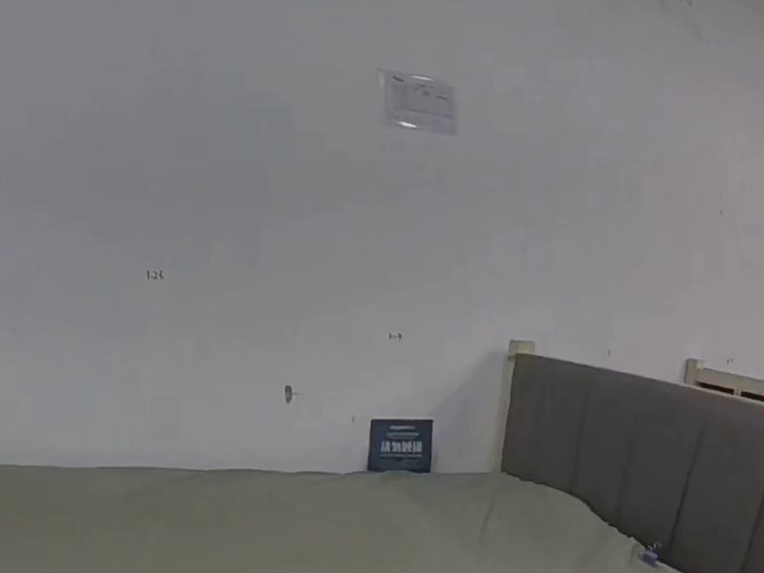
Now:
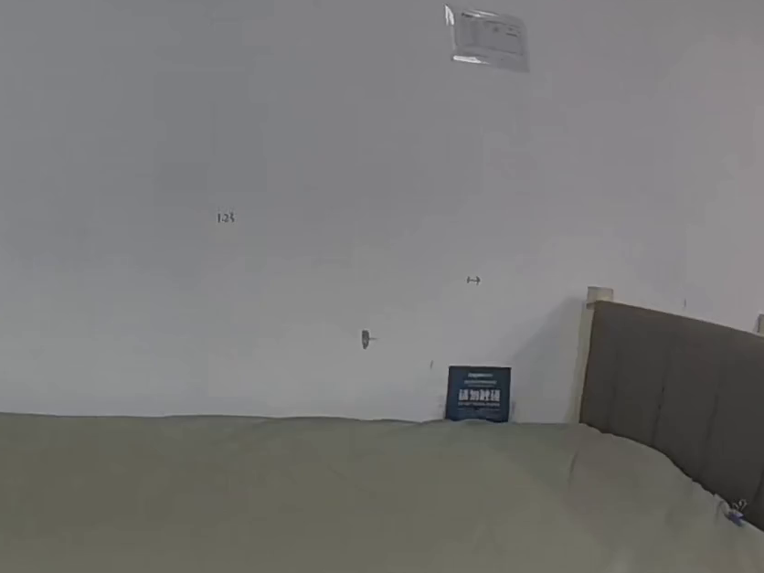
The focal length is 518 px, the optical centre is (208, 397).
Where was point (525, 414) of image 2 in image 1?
[446, 464]
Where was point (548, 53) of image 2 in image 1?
[477, 115]
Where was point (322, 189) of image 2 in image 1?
[249, 248]
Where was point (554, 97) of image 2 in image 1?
[480, 157]
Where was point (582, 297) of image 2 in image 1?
[504, 350]
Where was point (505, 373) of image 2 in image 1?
[427, 425]
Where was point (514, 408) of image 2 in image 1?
[435, 458]
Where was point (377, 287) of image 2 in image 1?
[301, 343]
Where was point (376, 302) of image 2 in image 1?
[300, 358]
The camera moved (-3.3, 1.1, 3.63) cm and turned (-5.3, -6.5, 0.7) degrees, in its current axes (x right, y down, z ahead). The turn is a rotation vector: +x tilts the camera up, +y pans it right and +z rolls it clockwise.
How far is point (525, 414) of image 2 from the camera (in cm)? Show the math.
Same point in image 1: (446, 464)
Lens distortion: too large to triangulate
Depth ≈ 119.9 cm
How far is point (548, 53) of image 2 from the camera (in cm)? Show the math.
Same point in image 1: (477, 115)
Lens distortion: too large to triangulate
Depth ≈ 95.7 cm
